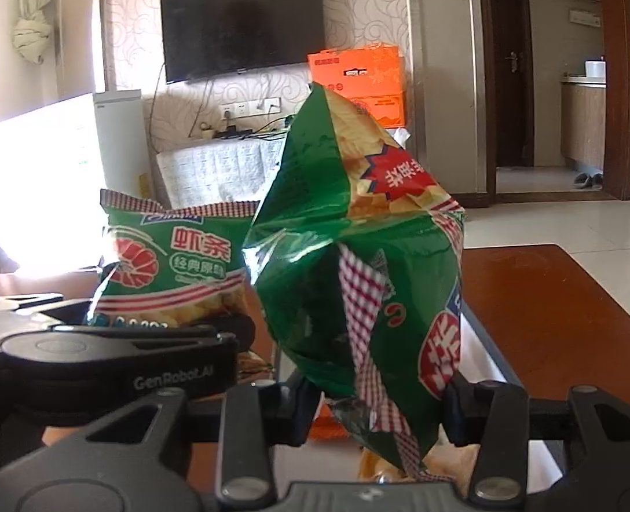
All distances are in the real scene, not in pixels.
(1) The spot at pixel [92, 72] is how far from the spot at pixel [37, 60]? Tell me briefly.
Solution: Roughly 0.47 meters in a straight line.
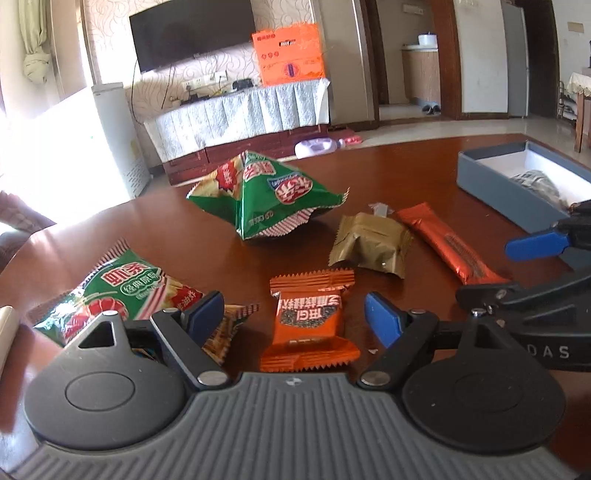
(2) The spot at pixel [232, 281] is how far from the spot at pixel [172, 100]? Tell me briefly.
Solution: Roughly 2.20 meters in a straight line.
